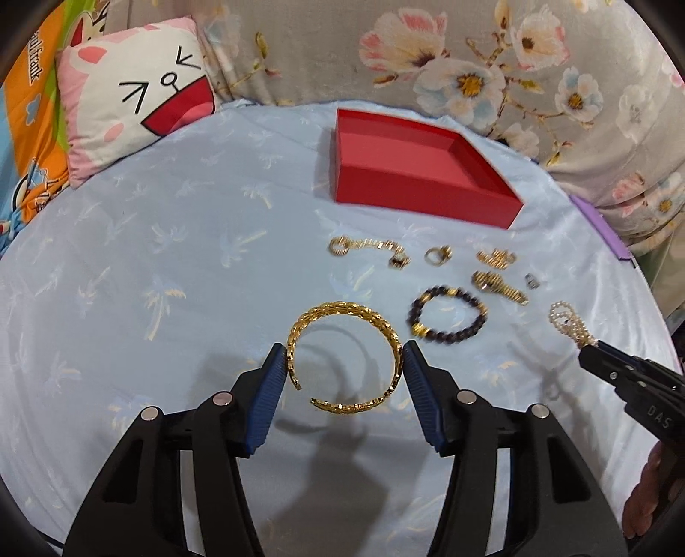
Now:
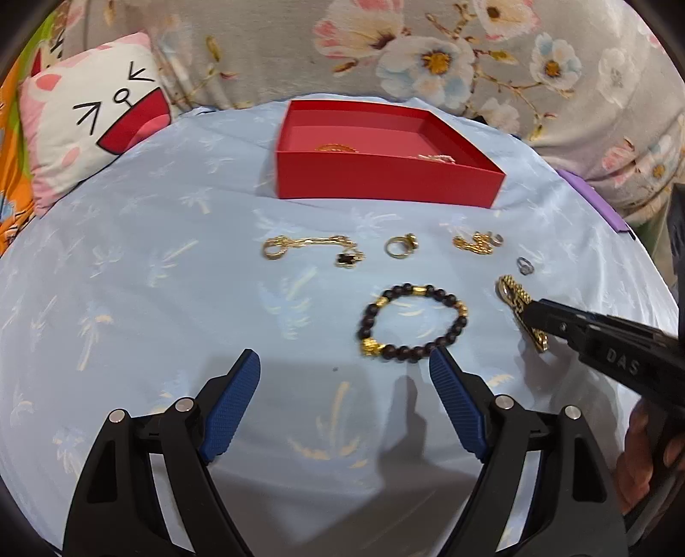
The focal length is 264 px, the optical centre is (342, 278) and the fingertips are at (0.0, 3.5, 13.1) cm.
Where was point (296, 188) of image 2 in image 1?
[351, 195]
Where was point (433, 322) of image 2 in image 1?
[462, 317]
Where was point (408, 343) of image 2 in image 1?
[444, 330]
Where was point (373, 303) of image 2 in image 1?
[419, 298]
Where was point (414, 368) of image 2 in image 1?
[448, 350]
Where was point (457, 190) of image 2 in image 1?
[482, 212]
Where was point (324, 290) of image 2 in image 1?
[381, 285]
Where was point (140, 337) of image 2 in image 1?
[218, 312]
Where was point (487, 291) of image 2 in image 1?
[502, 298]
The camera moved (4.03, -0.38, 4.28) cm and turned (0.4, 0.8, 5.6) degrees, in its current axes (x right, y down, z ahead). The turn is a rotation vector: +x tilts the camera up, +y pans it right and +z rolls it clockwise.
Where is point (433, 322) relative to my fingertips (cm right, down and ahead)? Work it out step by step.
Match in image 1: (462, 317)
Lens distortion: too large to triangulate
Depth ≈ 15.7 cm
Right of the camera ≈ 5.7 cm
Down from the camera ≈ 2.7 cm
From the fingertips = (right, down, depth) − fingertips = (5.7, 2.7, 15.7) − (0.0, 3.5, 13.1) = (5.7, -0.8, 2.6) cm
Between the fingers? no
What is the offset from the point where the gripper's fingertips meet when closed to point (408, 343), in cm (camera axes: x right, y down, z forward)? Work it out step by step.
Match in image 1: (444, 330)
Lens distortion: too large to triangulate
Depth ≈ 14.6 cm
Right of the camera ≈ 3.8 cm
Down from the camera ≈ 3.8 cm
From the fingertips = (right, down, depth) − fingertips = (3.8, 3.8, 14.6) − (0.0, 3.5, 13.1) = (3.8, 0.3, 1.5) cm
Between the fingers? maybe
